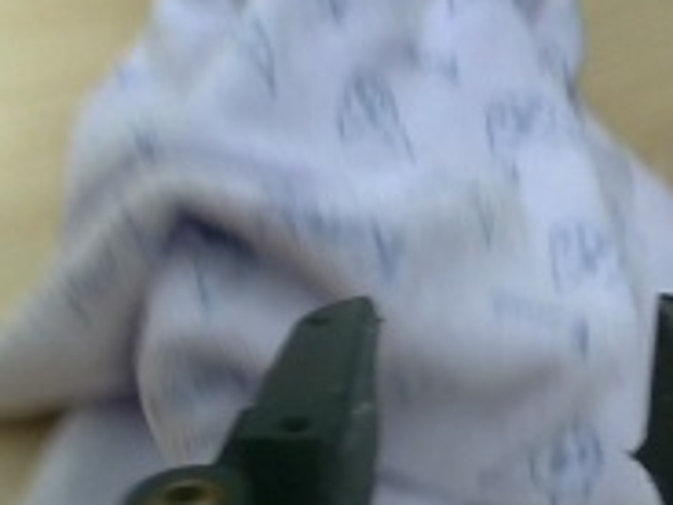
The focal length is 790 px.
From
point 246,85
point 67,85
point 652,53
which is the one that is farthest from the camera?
point 652,53

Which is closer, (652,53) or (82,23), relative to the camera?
(82,23)

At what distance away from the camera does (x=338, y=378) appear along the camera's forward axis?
0.080 meters

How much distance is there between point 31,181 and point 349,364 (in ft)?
0.628

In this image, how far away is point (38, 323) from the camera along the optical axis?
181mm

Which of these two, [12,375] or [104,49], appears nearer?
[12,375]

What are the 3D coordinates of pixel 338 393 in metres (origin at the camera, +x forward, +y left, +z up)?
(0.077, 0.000, -0.014)

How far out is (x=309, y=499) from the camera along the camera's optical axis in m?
0.069

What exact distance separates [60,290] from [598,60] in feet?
1.051

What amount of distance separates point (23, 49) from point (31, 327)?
14.1cm

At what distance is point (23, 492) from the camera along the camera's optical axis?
18.3 centimetres

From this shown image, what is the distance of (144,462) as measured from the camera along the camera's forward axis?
0.189m

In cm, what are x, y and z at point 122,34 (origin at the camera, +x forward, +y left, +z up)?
(30.9, 7.7, 7.9)

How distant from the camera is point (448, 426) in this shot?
0.581 ft

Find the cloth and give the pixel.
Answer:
(396, 217)

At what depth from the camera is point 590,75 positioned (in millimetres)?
394

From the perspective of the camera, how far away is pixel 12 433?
0.192 m
